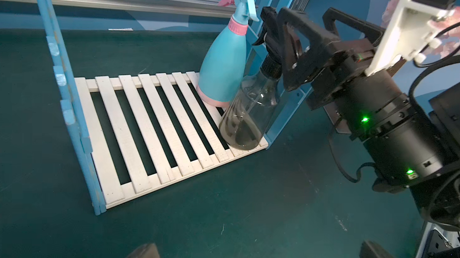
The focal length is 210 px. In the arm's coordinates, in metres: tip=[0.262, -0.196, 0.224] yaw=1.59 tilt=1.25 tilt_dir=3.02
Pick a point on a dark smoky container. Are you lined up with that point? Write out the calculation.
Dark smoky container: at (248, 115)
Spot straight below the gripper: below the image
Error right in the image ≈ 0.033 m
Error up in the image ≈ 0.203 m
Image right, in the arm's axes = (cos(yaw), sin(yaw)) = (cos(1.59), sin(1.59)) = (-0.019, 1.000)
Image up, in the arm's axes = (-sin(yaw), cos(yaw)) = (-1.000, -0.019)
Move = error right × image right + error up × image up = 0.033 × (-0.019, 1.000) + 0.203 × (-1.000, -0.019) = (-0.204, 0.029) m
Target = tip + move = (0.262, -0.196) + (-0.204, 0.029) = (0.058, -0.167) m
Length of the move = √((-0.204)² + 0.029²) = 0.206 m
Lined up (within 0.02 m)? 0.206 ≥ 0.02, so no
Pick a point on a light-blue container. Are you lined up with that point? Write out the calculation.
Light-blue container: at (223, 69)
Spot straight below the gripper: below the image
Error right in the image ≈ -0.018 m
Error up in the image ≈ 0.283 m
Image right, in the arm's axes = (cos(yaw), sin(yaw)) = (cos(1.59), sin(1.59)) = (-0.019, 1.000)
Image up, in the arm's axes = (-sin(yaw), cos(yaw)) = (-1.000, -0.019)
Move = error right × image right + error up × image up = -0.018 × (-0.019, 1.000) + 0.283 × (-1.000, -0.019) = (-0.283, -0.023) m
Target = tip + move = (0.262, -0.196) + (-0.283, -0.023) = (-0.021, -0.219) m
Length of the move = √((-0.283)² + (-0.023)²) = 0.284 m
Lined up (within 0.02 m)? 0.284 ≥ 0.02, so no
